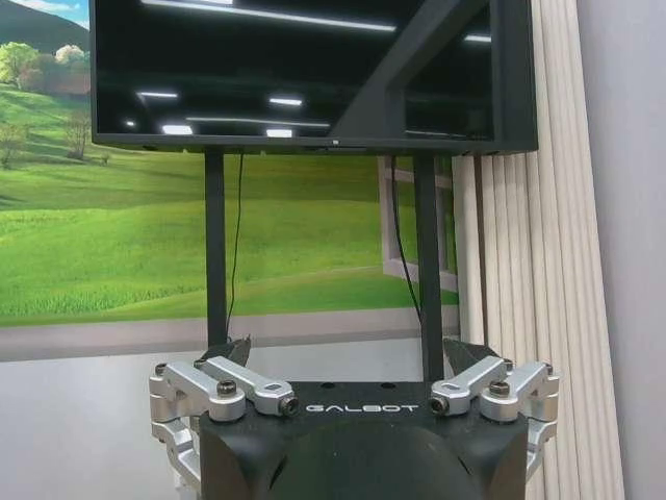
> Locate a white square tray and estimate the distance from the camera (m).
no white square tray in view
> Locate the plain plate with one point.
can't see any plain plate
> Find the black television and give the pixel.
313,73
